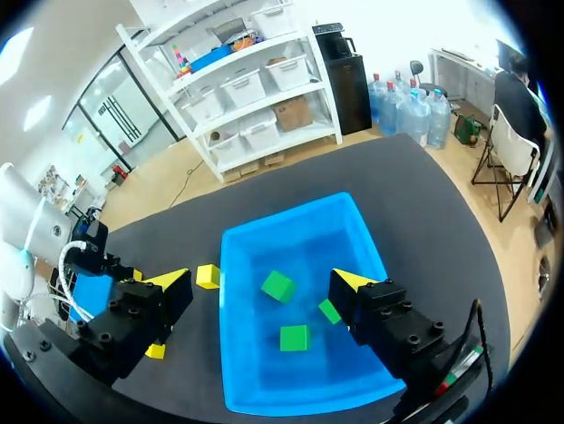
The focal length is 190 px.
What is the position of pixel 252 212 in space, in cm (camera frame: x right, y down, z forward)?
(-5.4, 0.2, 35.3)

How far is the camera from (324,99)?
1.389m

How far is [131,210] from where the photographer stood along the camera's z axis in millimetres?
2202

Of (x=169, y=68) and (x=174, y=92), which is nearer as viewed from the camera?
(x=174, y=92)

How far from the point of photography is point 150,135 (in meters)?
2.895

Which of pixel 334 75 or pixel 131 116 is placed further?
pixel 131 116

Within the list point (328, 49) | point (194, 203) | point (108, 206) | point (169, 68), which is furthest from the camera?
point (108, 206)

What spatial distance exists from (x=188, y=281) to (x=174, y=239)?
34.1 cm

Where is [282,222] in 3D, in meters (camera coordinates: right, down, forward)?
(0.001, 0.013, 0.236)

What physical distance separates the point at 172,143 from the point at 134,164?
4.026 ft

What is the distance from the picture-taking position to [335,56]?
106.1 cm

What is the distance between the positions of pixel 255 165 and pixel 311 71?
0.963 meters

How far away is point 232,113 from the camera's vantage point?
1.218m

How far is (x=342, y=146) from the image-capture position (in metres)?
1.478

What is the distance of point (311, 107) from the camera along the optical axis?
1530 mm

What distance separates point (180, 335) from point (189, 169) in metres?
2.256

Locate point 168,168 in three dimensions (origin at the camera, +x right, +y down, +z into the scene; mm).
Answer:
(-1697, -648, 2461)

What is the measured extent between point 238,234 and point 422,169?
1.092ft

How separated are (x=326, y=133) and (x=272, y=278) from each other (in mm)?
1482

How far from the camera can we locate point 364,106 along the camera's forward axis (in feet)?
4.383

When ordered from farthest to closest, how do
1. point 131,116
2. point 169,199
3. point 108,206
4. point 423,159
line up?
1. point 108,206
2. point 131,116
3. point 169,199
4. point 423,159

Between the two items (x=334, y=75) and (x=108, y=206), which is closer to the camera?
(x=334, y=75)

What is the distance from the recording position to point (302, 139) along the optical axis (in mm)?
1468
